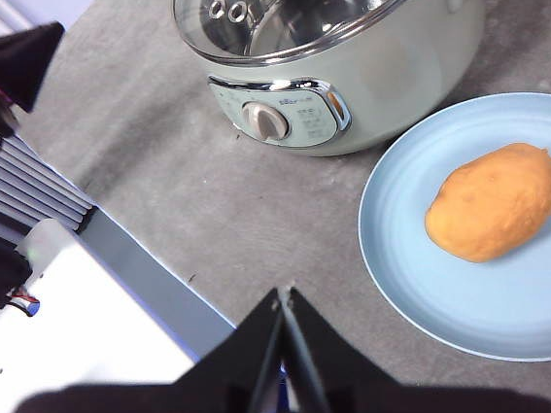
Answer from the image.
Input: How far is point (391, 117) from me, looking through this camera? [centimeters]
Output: Approximately 34.3 centimeters.
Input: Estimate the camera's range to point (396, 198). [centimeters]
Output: 35.4 centimeters or so.
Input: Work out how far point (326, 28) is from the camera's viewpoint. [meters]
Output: Roughly 0.456 meters.
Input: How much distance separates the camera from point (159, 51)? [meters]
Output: 0.613 meters.
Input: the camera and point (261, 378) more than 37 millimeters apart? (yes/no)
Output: Yes
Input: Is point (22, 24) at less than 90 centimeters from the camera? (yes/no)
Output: No
